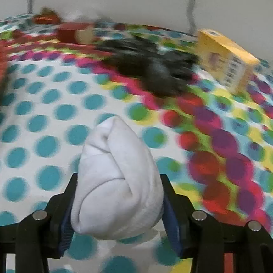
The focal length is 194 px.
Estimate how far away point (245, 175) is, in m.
0.15
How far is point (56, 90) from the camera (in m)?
0.23
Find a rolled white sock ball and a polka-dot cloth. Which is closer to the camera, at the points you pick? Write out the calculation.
Rolled white sock ball: pixel (117, 183), depth: about 7.5 cm
Polka-dot cloth: pixel (60, 110), depth: about 20.6 cm
Comparison: 7.5 < 20.6
Closer: rolled white sock ball
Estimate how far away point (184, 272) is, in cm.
10.4
